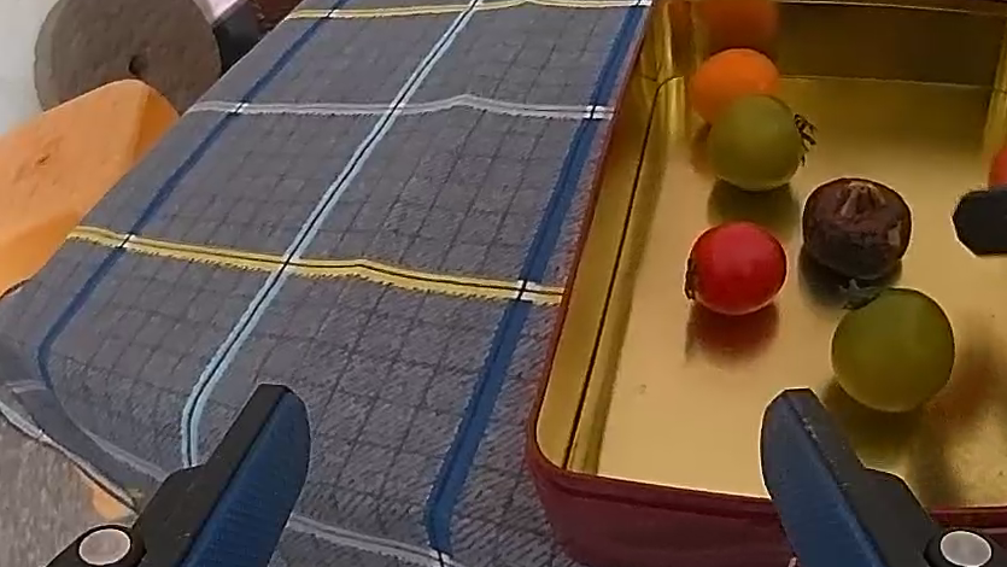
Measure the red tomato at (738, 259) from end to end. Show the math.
Physical size ≈ 3.0 cm
Edge pixels: (723, 313), (750, 222)
Apparent size = √((750 − 723)² + (313 − 222)²) = 95 px
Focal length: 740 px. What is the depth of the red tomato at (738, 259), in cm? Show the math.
Depth = focal length × physical size / apparent size = 740 × 3.0 / 95 = 23.4 cm
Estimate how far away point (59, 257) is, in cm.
32.3
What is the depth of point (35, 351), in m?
0.276
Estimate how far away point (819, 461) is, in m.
0.090
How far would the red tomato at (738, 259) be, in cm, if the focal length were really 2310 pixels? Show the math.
Depth = focal length × physical size / apparent size = 2310 × 3.0 / 95 = 72.9 cm
